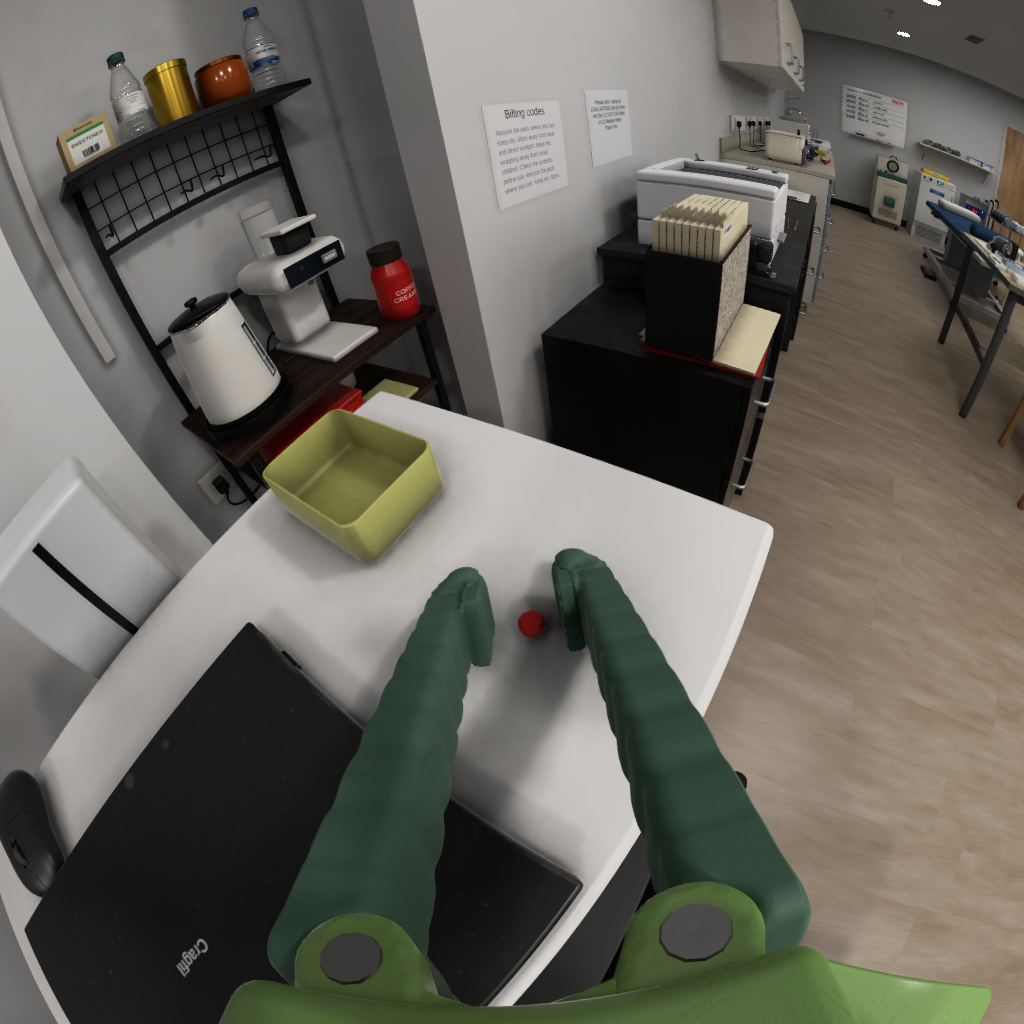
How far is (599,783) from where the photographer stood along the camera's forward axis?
18.1cm

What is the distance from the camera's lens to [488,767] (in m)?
0.19

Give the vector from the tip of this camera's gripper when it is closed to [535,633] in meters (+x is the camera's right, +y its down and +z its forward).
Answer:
(0.006, 0.018, 0.000)

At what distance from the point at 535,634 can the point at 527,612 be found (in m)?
0.01

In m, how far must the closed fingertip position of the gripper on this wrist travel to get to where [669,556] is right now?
0.09

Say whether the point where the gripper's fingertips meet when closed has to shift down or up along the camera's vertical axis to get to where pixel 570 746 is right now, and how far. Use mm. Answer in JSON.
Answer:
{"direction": "down", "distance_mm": 64}

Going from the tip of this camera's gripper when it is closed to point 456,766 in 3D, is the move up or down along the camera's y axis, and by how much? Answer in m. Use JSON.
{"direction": "down", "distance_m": 0.076}

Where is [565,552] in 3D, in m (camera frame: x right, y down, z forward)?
(0.026, 0.019, 0.221)

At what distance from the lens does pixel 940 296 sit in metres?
2.35

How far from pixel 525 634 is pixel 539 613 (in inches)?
0.52

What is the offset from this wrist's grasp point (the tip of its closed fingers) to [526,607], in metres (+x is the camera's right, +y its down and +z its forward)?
(0.002, 0.007, 0.017)

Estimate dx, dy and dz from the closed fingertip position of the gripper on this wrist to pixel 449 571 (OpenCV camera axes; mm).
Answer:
(-42, -9, 40)

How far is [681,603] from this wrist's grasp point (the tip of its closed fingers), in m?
0.09

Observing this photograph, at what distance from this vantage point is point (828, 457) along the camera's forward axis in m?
1.47

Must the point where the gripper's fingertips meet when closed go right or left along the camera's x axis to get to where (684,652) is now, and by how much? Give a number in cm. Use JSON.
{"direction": "right", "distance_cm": 8.1}

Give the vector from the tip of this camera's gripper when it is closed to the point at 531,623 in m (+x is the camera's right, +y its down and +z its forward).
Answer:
(0.005, 0.013, 0.003)

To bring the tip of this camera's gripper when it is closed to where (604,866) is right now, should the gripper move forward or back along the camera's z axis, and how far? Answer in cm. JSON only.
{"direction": "back", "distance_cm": 7.4}

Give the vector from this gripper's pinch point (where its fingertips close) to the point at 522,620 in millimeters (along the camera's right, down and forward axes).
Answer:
(0, 12, 4)

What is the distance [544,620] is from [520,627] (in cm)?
1.3

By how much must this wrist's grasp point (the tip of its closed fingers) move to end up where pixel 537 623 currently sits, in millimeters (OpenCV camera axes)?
(8, 13, 2)
